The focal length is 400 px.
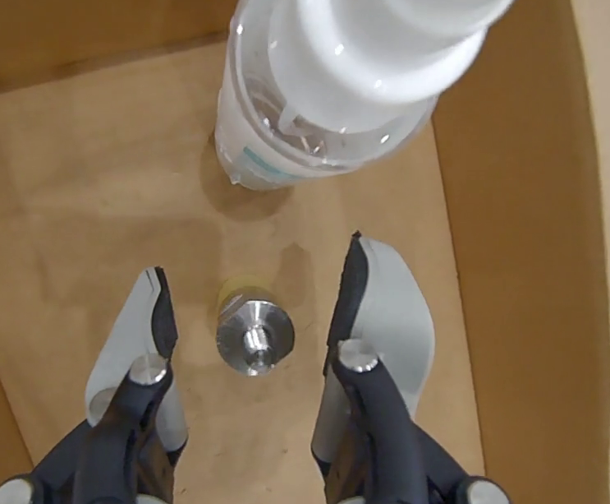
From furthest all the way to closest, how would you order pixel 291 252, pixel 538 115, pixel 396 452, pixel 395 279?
pixel 291 252 > pixel 538 115 > pixel 395 279 > pixel 396 452

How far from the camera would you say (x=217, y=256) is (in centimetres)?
16.0

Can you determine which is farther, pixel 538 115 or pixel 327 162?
pixel 538 115

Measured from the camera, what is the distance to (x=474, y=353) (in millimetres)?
191

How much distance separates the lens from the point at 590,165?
12.1cm

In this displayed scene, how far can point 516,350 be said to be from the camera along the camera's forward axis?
166mm

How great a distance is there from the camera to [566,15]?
0.114 m

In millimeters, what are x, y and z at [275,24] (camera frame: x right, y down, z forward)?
(-5, -34, 59)

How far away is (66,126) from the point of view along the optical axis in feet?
0.467

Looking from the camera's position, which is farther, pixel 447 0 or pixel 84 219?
pixel 84 219

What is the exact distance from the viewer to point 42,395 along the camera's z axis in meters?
0.148

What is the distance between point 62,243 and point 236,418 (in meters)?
0.102

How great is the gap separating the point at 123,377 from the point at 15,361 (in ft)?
0.318

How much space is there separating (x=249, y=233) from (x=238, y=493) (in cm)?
11.9

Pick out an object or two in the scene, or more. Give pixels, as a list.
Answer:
- clear bottle (331, 122)

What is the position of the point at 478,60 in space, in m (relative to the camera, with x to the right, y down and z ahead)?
(0.062, -0.069, 0.146)

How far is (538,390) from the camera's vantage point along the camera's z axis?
0.526 ft

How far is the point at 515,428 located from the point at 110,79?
0.225 metres
